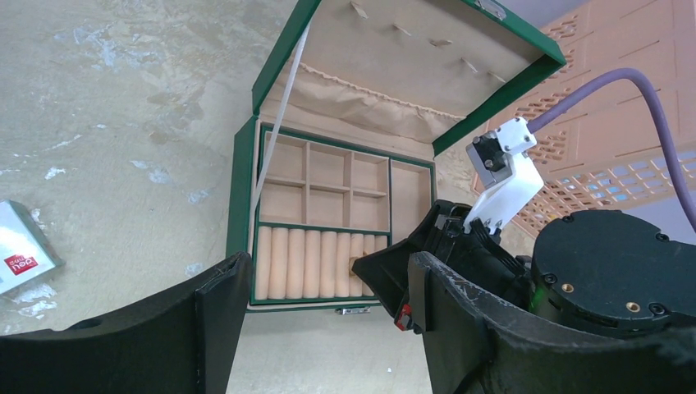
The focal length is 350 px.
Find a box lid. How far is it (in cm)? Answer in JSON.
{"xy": [416, 66], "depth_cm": 31.2}
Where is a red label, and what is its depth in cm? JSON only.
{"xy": [20, 263], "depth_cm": 23.1}
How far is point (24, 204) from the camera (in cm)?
26.2
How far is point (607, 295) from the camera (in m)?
0.14
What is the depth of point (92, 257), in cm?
27.9
